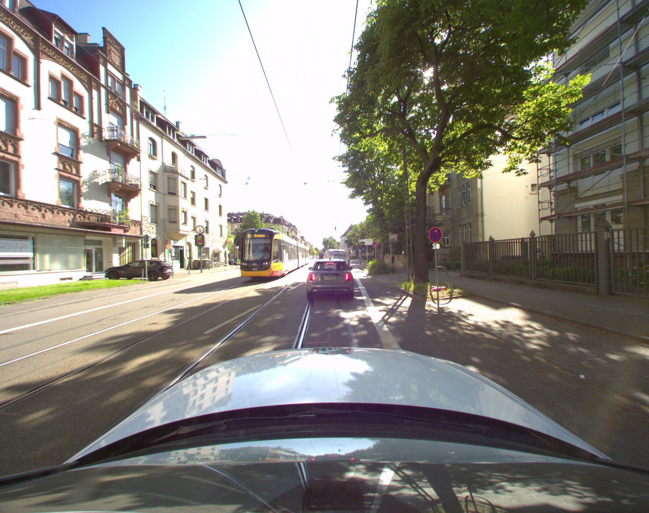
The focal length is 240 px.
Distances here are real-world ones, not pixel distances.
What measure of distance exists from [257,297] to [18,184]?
17.0m

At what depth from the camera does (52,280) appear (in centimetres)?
1560

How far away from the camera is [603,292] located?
7.40 m

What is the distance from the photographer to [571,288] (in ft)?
27.2

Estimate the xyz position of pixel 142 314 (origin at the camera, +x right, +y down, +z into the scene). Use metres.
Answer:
(-5.28, 1.67, 6.87)

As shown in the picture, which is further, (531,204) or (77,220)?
(531,204)

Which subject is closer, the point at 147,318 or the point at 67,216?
the point at 147,318

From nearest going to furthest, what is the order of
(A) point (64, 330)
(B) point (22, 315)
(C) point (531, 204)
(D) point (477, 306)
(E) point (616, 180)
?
1. (A) point (64, 330)
2. (D) point (477, 306)
3. (B) point (22, 315)
4. (E) point (616, 180)
5. (C) point (531, 204)

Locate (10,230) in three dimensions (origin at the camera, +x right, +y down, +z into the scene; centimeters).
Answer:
(-1782, -138, 1357)

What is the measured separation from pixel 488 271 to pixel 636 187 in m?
7.09

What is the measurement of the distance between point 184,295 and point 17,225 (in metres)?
12.0

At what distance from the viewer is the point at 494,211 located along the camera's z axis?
22.4m

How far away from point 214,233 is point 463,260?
36.4 meters

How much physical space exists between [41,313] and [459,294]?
1417 centimetres

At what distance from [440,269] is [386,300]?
14249 millimetres

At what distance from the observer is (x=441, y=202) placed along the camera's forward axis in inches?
1175

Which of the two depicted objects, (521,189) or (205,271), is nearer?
(521,189)

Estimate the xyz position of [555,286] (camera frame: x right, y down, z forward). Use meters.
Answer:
(8.27, 1.14, 8.87)

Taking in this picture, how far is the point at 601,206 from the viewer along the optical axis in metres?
11.6

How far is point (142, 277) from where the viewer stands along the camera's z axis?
54.7 feet

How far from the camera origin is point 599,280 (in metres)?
7.47

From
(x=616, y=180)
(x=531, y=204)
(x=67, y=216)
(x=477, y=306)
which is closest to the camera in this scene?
(x=477, y=306)

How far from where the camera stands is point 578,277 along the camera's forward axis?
28.1ft
